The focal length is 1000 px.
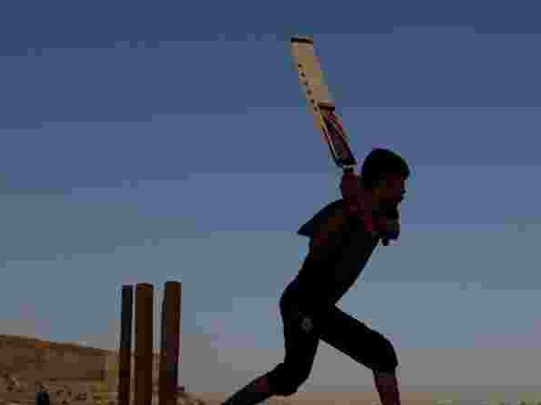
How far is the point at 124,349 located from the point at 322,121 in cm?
266

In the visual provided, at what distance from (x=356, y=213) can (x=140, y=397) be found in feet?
8.19

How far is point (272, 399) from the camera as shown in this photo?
55.6 m

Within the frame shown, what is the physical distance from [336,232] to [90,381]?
3130 centimetres

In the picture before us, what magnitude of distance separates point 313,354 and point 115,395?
25.0 metres

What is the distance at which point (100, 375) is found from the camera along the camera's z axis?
37885 millimetres

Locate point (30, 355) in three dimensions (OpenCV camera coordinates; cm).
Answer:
(-872, 557, 3652)

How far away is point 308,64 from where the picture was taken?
288 inches

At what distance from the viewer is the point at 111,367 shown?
37357 mm

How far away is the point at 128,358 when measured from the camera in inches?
318

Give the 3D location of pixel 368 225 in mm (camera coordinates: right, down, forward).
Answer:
(631, 148, 6438)

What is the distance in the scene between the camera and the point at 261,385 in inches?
273

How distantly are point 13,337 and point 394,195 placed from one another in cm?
3238

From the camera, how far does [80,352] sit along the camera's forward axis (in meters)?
38.3

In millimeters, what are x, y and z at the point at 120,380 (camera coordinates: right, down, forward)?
(-1241, 1477, 8271)

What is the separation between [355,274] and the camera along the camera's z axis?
6.70 meters

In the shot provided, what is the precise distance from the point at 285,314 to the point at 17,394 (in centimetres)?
2431

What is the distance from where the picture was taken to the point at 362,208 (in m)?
6.45
